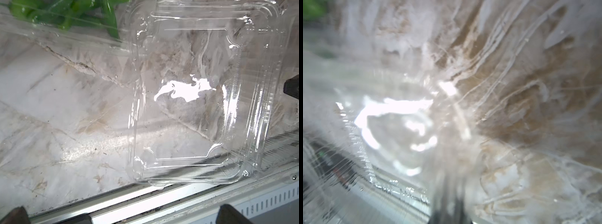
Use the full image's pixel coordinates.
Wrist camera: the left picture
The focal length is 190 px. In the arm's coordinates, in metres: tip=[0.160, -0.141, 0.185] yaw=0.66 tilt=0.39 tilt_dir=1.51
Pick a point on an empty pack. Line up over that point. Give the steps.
Empty pack: pixel (203, 94)
Where the gripper would land: (89, 121)
Gap right in the image ≈ 0.175 m
Gap up in the image ≈ 0.029 m
Image right, in the arm's axes = (cos(yaw), sin(yaw)) = (cos(0.66), sin(0.66)) = (0.790, 0.613)
Image up, in the arm's axes = (-sin(yaw), cos(yaw)) = (-0.613, 0.790)
Move = gap right × image right + gap up × image up = 0.175 × (0.790, 0.613) + 0.029 × (-0.613, 0.790) = (0.120, 0.130) m
New position = tip + move = (0.160, -0.141) + (0.120, 0.130) = (0.280, -0.011) m
Distance to move = √(0.120² + 0.130²) = 0.177 m
Already lined up (within 0.02 m)? 0.177 ≥ 0.02, so no
